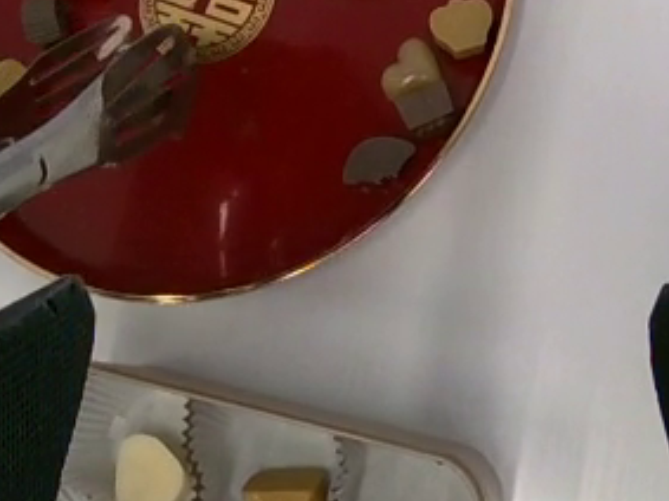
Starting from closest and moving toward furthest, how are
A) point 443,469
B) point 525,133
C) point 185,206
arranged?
point 443,469 → point 525,133 → point 185,206

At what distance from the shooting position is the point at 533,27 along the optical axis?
40.6cm

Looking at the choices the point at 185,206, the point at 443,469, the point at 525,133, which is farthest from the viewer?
the point at 185,206

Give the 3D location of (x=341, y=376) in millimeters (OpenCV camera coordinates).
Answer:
(3, 54, 401)

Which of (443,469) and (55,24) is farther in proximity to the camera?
(55,24)

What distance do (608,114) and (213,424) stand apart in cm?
21.1

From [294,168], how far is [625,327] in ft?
0.521

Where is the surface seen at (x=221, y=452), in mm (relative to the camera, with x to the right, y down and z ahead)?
(-46, 83, 390)

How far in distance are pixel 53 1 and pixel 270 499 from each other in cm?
25.7

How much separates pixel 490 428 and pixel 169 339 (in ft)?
0.488

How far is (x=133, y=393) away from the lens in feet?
1.312

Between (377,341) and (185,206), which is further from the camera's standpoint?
(185,206)

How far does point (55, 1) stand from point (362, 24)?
153 millimetres

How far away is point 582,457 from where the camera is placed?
0.370 meters

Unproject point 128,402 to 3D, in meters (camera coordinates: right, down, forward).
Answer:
(-0.086, 0.064, 0.401)

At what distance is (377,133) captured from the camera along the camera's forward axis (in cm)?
41.0

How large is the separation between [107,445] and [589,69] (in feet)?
0.864

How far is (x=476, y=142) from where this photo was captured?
40.3 cm

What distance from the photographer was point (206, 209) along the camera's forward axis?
42.6cm

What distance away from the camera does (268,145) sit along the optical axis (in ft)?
1.388

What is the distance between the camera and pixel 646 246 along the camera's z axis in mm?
377

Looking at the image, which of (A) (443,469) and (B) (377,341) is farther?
(B) (377,341)

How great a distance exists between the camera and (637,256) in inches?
14.85
